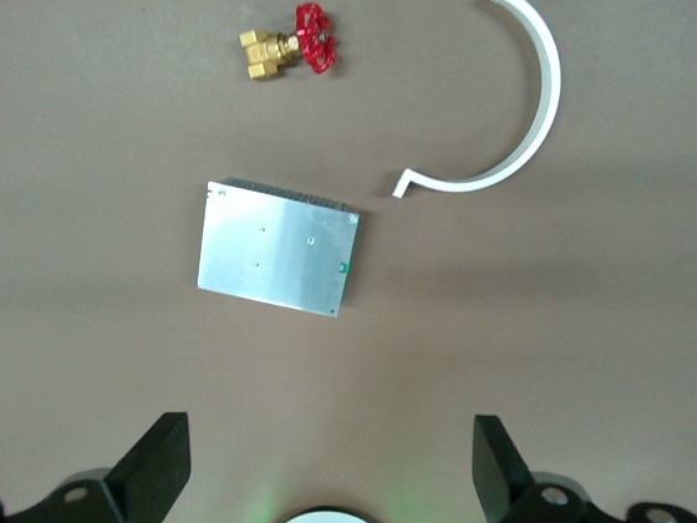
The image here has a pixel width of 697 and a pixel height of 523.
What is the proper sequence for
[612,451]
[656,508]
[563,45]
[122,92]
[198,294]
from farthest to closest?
[612,451] > [198,294] > [122,92] > [563,45] > [656,508]

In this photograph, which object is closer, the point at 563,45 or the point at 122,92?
the point at 563,45

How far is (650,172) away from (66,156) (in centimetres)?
52.7

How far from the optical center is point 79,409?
0.533 meters

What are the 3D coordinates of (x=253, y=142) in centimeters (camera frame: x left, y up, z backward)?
(8.4, 10.6, -43.0)

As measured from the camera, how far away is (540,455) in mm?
519

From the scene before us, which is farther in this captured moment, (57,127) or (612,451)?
(612,451)

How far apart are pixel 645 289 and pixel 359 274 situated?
0.902ft

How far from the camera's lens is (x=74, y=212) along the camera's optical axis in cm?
46.1

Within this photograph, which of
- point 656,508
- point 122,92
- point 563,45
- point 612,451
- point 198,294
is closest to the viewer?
point 656,508

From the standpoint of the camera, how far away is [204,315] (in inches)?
19.20

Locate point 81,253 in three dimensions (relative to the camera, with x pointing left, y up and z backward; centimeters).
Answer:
(26.0, 0.8, -47.4)

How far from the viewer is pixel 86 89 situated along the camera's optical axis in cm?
42.4

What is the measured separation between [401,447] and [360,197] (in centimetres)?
27.9

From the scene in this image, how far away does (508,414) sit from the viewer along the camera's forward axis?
505 mm

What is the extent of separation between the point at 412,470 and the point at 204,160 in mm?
393

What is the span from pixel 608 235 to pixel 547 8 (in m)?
0.206

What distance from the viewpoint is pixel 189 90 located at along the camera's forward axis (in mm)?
419

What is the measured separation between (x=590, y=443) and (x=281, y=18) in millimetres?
521

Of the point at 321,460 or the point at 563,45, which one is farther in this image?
the point at 321,460

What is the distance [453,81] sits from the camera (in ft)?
1.322

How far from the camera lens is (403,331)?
18.92 inches

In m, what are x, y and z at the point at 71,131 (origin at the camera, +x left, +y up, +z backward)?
(0.249, 0.117, -0.436)
